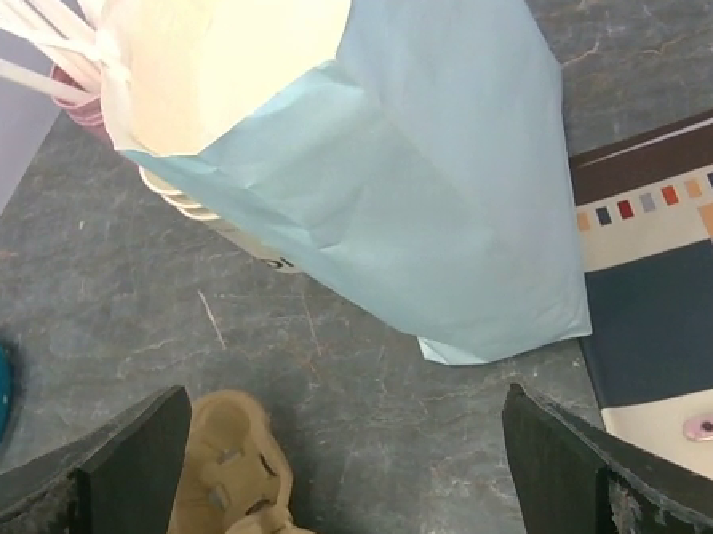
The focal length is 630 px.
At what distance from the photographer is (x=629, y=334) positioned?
37.9 centimetres

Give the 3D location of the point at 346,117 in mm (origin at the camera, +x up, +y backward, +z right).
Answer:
(46, -199, -3)

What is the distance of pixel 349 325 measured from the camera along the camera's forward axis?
46.7 centimetres

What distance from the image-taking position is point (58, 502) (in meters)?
0.08

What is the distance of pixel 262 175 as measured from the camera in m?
0.21

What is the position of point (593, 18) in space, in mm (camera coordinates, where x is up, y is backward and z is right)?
(196, -507, 188)

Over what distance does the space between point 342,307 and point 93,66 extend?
0.28 metres

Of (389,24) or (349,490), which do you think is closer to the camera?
(389,24)

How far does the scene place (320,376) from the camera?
1.494 ft

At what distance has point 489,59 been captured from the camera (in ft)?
0.88

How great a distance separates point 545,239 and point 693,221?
14.9cm

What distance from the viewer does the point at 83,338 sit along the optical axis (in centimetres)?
57.8

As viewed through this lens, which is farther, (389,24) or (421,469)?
(421,469)

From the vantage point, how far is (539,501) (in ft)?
0.39

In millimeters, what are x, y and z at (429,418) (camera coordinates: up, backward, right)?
(-100, -408, 48)

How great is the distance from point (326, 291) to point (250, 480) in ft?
0.50

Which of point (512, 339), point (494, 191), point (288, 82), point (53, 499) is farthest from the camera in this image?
point (512, 339)

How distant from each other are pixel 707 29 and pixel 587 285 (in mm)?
216

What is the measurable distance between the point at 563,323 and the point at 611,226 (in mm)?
102

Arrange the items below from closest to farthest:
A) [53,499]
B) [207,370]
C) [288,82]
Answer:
[53,499], [288,82], [207,370]

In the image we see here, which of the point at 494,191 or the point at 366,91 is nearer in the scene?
the point at 366,91

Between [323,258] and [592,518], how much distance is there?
190mm

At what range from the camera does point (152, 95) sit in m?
0.25
